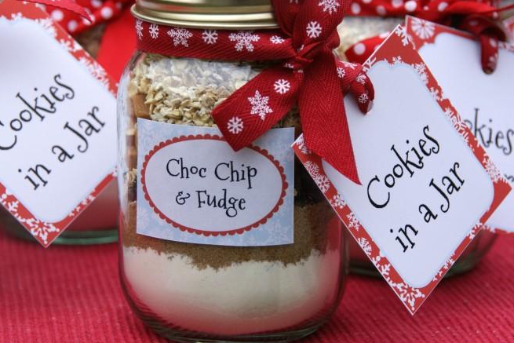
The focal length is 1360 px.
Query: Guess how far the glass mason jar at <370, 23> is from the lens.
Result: Around 57.5 centimeters.
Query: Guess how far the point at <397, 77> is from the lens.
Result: Around 51.1 centimeters.
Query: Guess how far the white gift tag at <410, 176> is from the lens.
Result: Around 51.0 centimeters.
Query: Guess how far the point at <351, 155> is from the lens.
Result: Around 48.9 centimeters.
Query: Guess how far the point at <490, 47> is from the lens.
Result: Around 56.7 centimeters.
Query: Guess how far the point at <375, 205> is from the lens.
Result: Around 50.3 centimeters.
